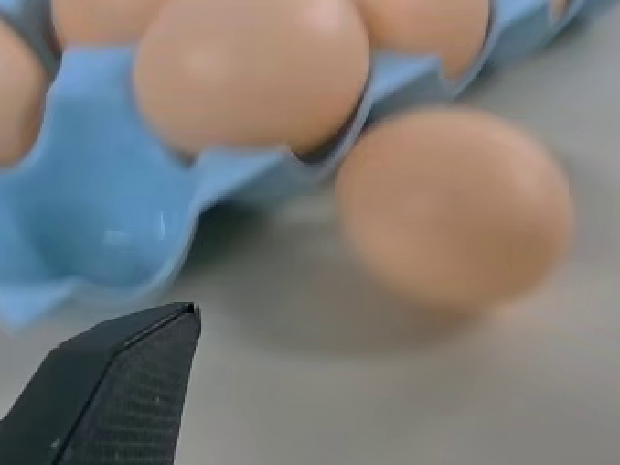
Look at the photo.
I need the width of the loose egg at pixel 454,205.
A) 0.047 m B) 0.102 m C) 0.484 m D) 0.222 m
A) 0.047 m
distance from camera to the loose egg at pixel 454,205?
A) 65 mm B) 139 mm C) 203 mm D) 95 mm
B) 139 mm
